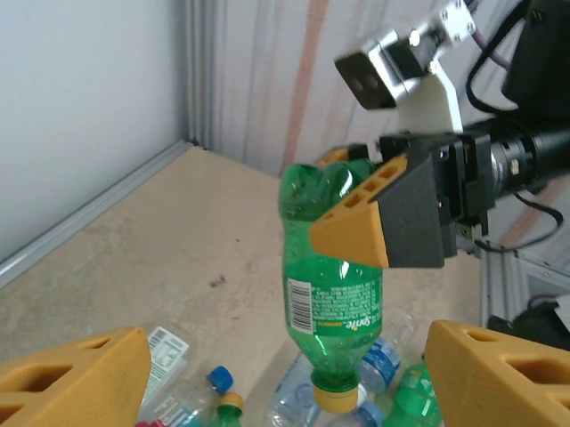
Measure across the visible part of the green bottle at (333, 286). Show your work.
Actual size: about 5.7 cm
Opposite edges: (283, 290), (380, 284)
Size in the image = sqrt((380 - 283)^2 + (290 - 284)^2) = 97 px
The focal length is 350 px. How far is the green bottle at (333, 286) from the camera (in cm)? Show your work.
Distance from the camera = focal length * actual size / size in the image = 350 * 5.7 / 97 = 20.6 cm
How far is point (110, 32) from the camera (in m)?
0.633
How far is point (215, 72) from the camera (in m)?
0.801
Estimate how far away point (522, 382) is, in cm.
6.0
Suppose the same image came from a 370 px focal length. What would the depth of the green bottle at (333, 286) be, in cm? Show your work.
Distance from the camera = focal length * actual size / size in the image = 370 * 5.7 / 97 = 21.7 cm
